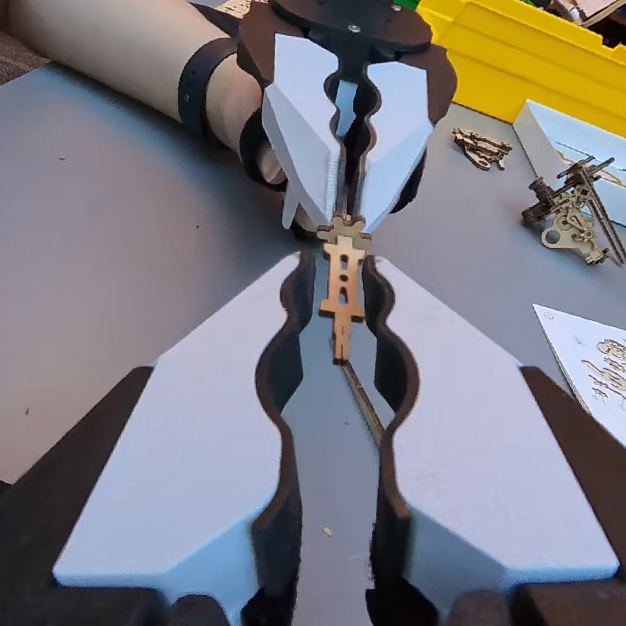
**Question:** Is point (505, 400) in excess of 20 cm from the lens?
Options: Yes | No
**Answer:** No

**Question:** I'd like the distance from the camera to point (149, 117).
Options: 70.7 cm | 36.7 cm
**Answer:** 36.7 cm

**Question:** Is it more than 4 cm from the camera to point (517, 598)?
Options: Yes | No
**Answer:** Yes

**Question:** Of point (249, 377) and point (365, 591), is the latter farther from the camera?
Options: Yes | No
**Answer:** Yes

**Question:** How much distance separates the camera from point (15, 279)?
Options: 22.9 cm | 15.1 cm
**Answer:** 22.9 cm

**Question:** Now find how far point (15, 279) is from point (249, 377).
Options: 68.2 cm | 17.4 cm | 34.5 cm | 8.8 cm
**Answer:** 17.4 cm

